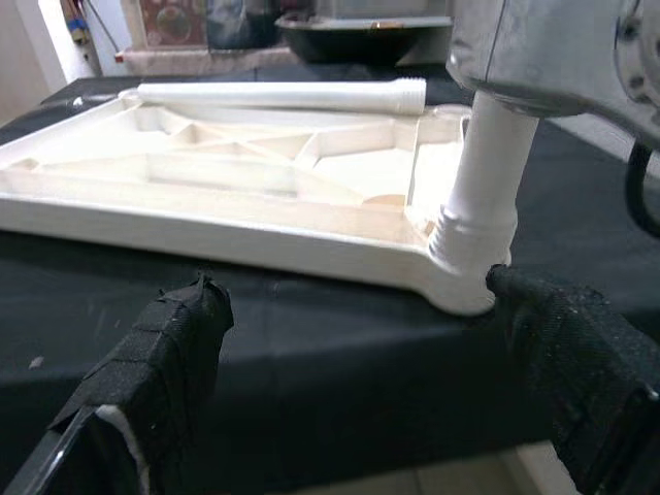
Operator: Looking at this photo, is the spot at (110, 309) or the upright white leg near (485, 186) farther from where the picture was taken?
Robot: the spot at (110, 309)
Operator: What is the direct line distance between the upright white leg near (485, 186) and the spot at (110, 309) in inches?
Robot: 9.6 in
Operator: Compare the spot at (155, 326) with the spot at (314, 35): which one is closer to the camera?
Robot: the spot at (155, 326)
